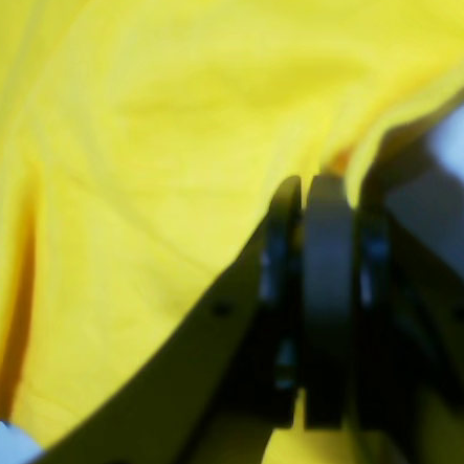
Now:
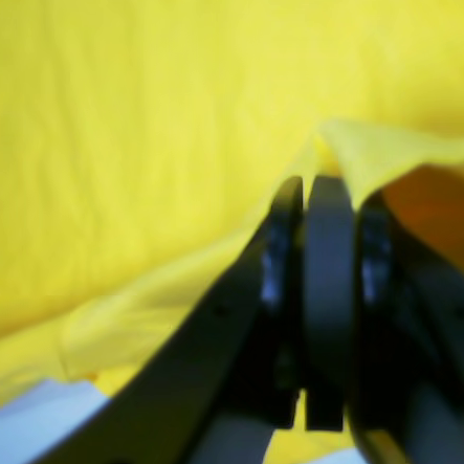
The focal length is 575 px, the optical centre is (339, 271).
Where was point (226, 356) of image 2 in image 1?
on the gripper
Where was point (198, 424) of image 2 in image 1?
on the gripper
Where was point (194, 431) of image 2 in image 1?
on the gripper
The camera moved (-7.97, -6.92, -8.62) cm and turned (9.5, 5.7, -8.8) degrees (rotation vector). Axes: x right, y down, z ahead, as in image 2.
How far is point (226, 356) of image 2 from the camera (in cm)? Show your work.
Same point in image 1: it moves with the camera, so can't triangulate
Estimated depth ≈ 7.6 cm
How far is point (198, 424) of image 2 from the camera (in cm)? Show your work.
Same point in image 1: it moves with the camera, so can't triangulate
Estimated depth ≈ 6.5 cm
